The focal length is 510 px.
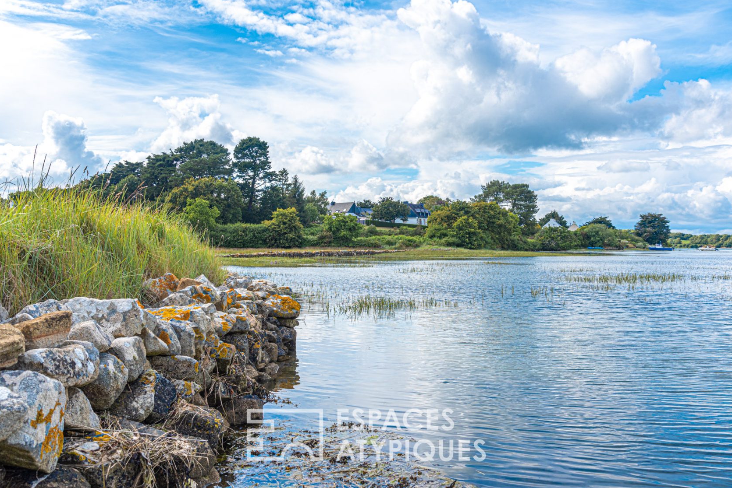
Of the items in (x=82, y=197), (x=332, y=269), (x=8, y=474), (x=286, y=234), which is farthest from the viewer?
(x=286, y=234)

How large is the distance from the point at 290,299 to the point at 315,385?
171 inches

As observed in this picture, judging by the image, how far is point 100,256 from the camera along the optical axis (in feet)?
27.1

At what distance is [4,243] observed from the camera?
6410mm

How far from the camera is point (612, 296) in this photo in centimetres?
2292

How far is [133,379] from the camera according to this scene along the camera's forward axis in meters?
5.35

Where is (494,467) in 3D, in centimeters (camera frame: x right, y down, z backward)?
(150, 261, -592)

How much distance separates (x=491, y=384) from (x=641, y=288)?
20997 millimetres

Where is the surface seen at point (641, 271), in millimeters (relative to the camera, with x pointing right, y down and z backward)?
(22144, 2228, -40759)

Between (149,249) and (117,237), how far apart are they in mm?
1280

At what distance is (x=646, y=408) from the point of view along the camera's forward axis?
26.6ft

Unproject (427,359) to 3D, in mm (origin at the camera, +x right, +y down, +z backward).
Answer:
(1362, 2581, -11300)

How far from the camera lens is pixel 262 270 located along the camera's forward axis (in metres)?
38.4

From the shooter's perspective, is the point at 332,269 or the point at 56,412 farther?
the point at 332,269

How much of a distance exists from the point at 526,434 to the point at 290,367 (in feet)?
17.5

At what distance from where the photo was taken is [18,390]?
12.0ft

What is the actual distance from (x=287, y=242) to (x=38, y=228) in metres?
71.6

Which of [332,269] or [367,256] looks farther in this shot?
[367,256]

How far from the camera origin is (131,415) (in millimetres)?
5062

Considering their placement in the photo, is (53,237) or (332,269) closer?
(53,237)

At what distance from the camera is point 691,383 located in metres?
9.54

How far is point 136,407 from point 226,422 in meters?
2.00

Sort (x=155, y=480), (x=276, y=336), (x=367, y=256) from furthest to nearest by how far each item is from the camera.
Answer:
(x=367, y=256)
(x=276, y=336)
(x=155, y=480)
